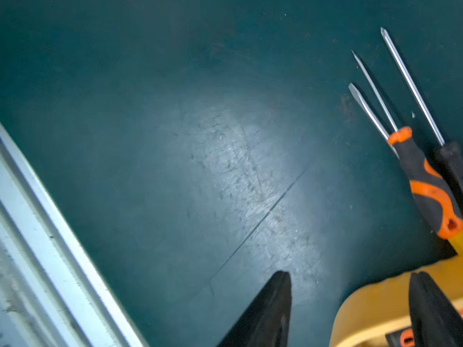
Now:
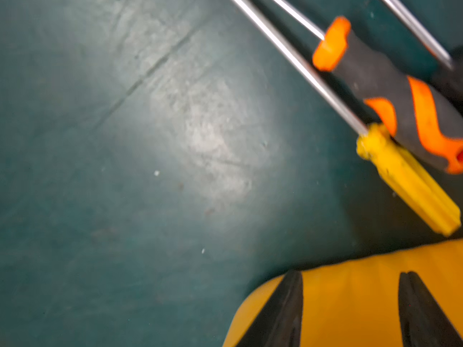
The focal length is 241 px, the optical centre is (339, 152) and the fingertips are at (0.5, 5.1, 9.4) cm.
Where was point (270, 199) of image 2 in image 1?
[353, 241]
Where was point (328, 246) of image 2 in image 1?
[389, 266]
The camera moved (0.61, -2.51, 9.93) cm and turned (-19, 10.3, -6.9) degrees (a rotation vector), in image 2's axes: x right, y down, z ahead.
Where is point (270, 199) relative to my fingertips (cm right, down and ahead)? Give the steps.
Match in image 1: (353, 241)
Lens distortion: small, but non-square pixels can throw off triangulation
Estimated depth ≈ 13.3 cm
Right of the camera ≈ -3.8 cm
Down from the camera ≈ 2.4 cm
Offset = (right, down, depth) - fingertips = (-3.8, 2.4, 13.3) - (0.5, 5.1, 9.4) = (-4.3, -2.7, 3.9) cm
Between the fingers? no
